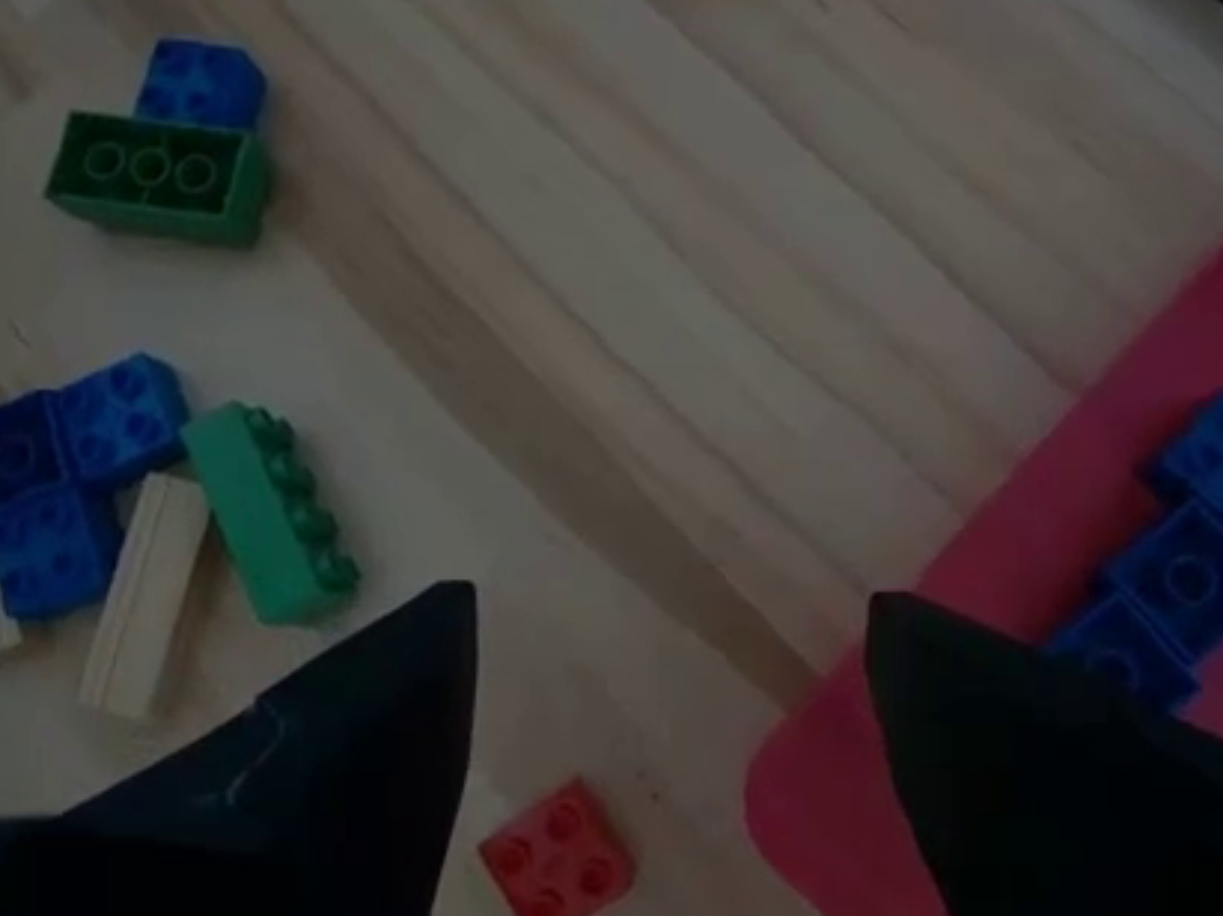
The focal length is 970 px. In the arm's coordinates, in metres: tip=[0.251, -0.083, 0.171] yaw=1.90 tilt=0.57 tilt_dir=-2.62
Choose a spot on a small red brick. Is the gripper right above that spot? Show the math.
Small red brick: at (551, 858)
Where the gripper would land: (705, 638)
Gap right in the image: about -0.042 m
Gap up in the image: about -0.059 m
Image right, in the arm's axes = (cos(yaw), sin(yaw)) = (cos(1.90), sin(1.90)) = (-0.323, 0.946)
Image up, in the arm's axes = (-sin(yaw), cos(yaw)) = (-0.946, -0.323)
Move = gap right * image right + gap up * image up = -0.042 * (-0.323, 0.946) + (-0.059) * (-0.946, -0.323) = (0.069, -0.021) m
Goal = tip + move = (0.251, -0.083) + (0.069, -0.021) = (0.320, -0.104) m
Distance to move = sqrt(0.069^2 + (-0.021)^2) = 0.072 m
Lined up (within 0.02 m)? 0.072 >= 0.02, so no
